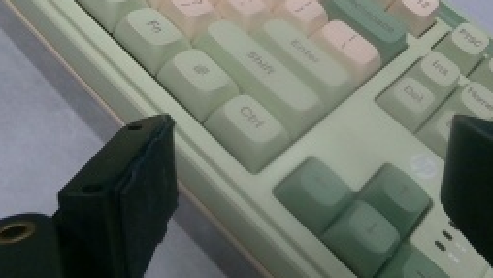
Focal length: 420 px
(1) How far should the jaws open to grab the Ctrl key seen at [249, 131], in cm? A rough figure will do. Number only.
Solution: 2
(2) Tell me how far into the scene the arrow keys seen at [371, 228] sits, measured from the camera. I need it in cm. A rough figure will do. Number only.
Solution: 12
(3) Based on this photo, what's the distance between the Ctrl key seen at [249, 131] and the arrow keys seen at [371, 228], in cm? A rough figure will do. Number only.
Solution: 5
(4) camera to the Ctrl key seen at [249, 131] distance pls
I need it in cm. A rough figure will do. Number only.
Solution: 13
